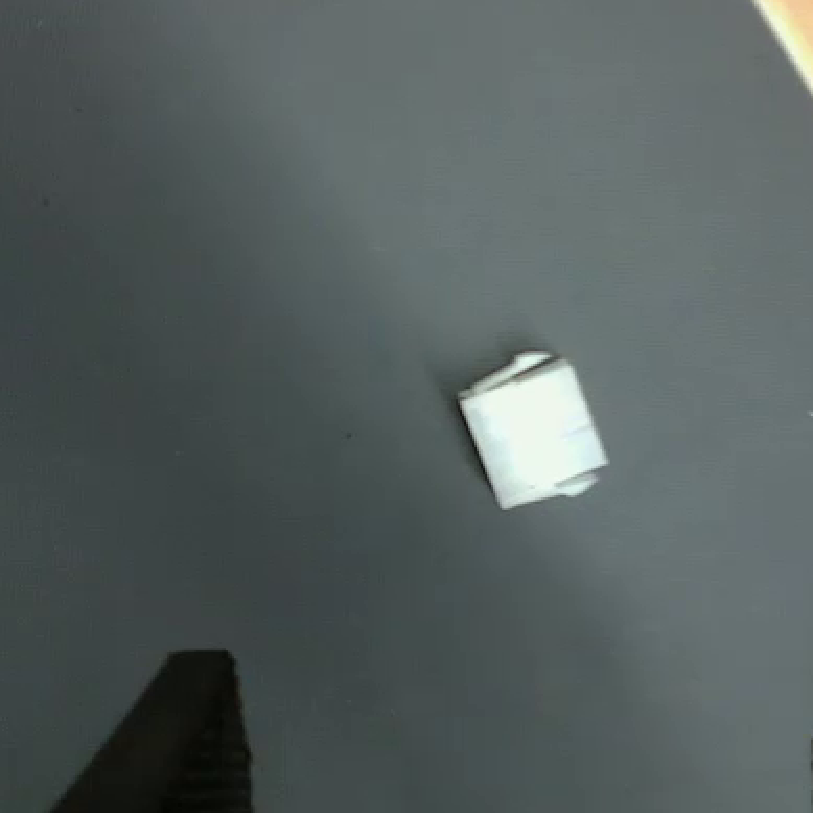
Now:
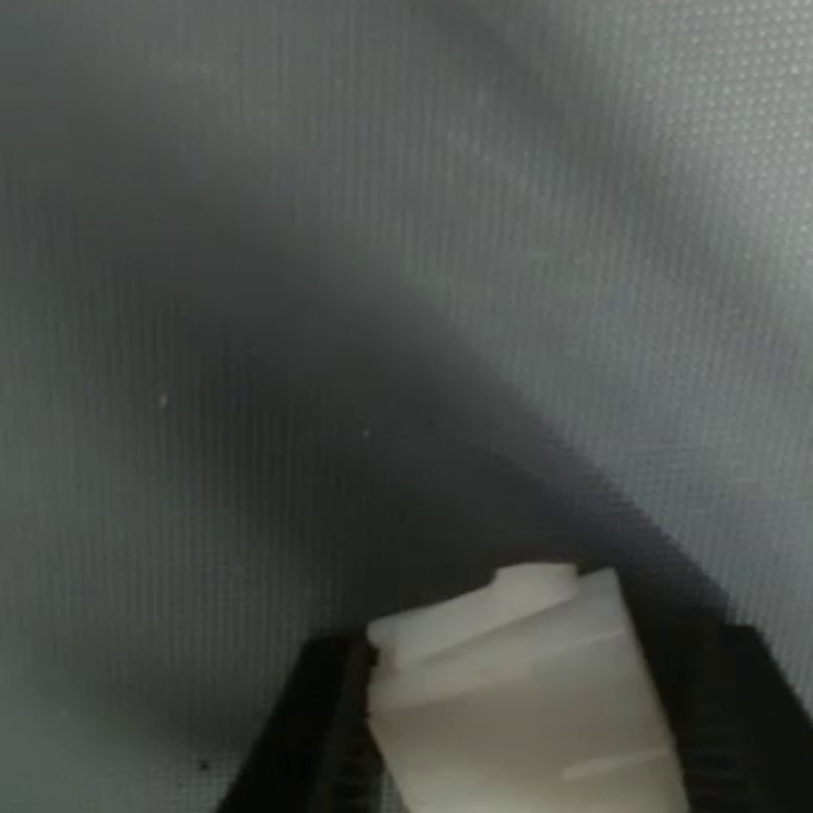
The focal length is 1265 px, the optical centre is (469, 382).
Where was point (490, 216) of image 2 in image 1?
[556, 200]
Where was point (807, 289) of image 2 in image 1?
[672, 251]
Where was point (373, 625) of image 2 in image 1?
[473, 373]
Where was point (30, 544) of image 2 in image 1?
[331, 313]
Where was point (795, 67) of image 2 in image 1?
[677, 163]
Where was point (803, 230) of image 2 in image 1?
[673, 226]
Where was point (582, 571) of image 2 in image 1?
[566, 362]
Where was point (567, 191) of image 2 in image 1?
[587, 195]
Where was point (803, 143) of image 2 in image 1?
[677, 192]
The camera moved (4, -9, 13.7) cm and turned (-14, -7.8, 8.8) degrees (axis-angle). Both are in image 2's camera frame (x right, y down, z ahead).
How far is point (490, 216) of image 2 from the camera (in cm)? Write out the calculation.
Match in image 1: (556, 200)
Lens distortion: small
Without the rotation = (556, 200) rotated by (14, 7.8, -8.8) degrees = (687, -166)
Disparity in y = -166 - 216 = -382 px
Pixels from centre = -166 - 382 = -548 px
Depth = (focal length * move down - pixels from centre * move ahead) / disparity = (1265 * (-9) - (-548) * 13.7) / (-382) = (-11385 - (-7507.6)) / (-382) = -3877.4 / (-382) = 10.2 cm
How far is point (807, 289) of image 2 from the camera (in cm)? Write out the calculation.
Match in image 1: (672, 251)
Lens distortion: small
Without the rotation = (672, 251) rotated by (14, 7.8, -8.8) degrees = (822, -133)
Disparity in y = -133 - 289 = -422 px
Pixels from centre = -133 - 382 = -515 px
Depth = (focal length * move down - pixels from centre * move ahead) / disparity = (1265 * (-9) - (-515) * 13.7) / (-422) = (-11385 - (-7055.5)) / (-422) = -4329.5 / (-422) = 10.3 cm
